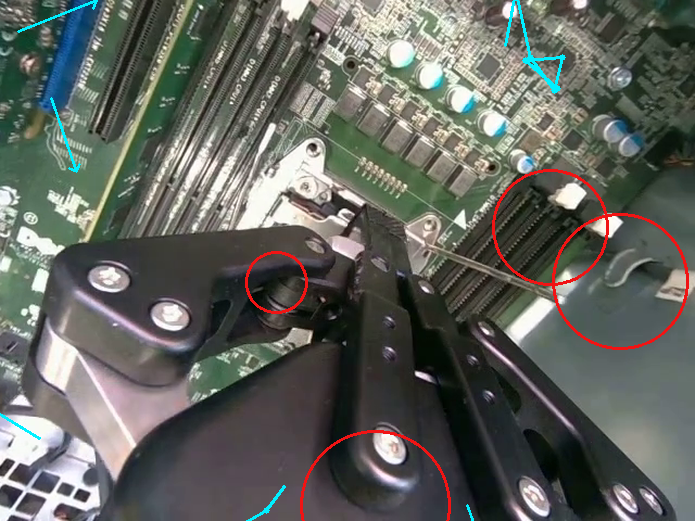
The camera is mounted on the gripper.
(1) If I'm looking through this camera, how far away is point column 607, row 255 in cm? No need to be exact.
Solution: 18
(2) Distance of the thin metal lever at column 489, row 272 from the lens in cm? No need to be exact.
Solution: 19
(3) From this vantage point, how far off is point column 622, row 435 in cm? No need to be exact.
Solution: 14
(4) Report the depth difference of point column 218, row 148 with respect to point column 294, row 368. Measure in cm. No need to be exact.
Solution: 8
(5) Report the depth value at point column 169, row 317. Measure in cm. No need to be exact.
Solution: 7
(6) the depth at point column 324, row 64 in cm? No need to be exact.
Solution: 15
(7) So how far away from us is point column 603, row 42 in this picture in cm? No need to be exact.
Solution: 15
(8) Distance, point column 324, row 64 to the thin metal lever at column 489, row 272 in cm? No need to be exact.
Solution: 11
